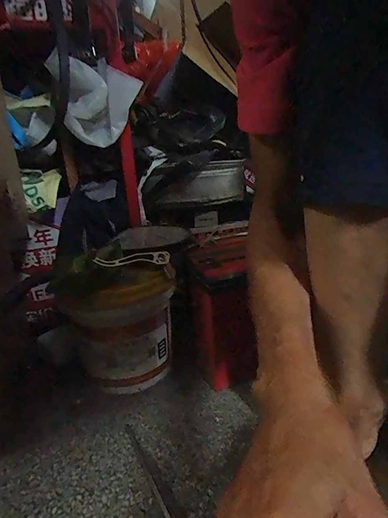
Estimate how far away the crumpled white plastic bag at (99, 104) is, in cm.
46.3
